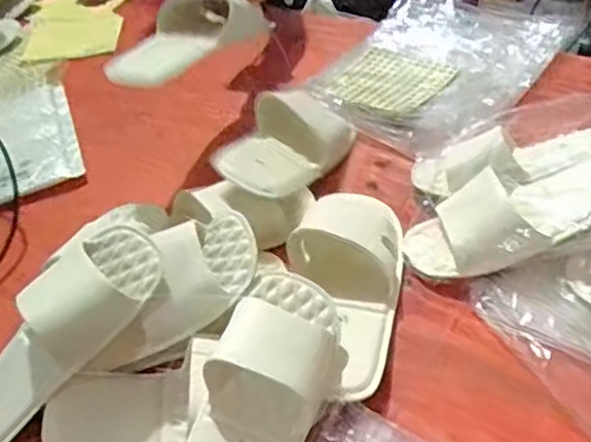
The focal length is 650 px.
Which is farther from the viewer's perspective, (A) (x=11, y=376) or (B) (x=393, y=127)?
(B) (x=393, y=127)

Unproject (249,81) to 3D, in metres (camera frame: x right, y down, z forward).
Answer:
(-0.073, -0.219, 1.013)

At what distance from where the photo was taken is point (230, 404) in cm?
53.0

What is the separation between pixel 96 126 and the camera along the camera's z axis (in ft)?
2.94

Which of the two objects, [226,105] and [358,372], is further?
[226,105]

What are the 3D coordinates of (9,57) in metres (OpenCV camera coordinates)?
(-0.500, -0.287, 1.135)

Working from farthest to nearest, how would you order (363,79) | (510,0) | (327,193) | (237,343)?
(510,0) → (363,79) → (327,193) → (237,343)

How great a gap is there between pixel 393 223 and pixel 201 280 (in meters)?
0.23

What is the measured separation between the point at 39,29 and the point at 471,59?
801 mm

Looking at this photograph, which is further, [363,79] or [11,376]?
[363,79]

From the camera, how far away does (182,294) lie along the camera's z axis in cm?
57.7

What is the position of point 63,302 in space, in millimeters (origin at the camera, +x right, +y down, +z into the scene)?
(-200, 70, 562)

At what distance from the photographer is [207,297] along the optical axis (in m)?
0.59

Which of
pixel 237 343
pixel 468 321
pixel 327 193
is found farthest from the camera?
pixel 327 193

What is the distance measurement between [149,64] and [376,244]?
1.133 ft

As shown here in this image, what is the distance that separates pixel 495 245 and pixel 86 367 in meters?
0.40

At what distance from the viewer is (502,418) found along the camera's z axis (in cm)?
55.1

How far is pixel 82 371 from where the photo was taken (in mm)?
565

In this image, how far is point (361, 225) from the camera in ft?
2.18

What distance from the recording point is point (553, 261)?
0.62 meters

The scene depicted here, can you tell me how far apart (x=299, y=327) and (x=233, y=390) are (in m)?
0.08

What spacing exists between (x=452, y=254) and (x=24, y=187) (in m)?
0.53

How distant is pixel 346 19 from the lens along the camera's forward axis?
1.15 metres
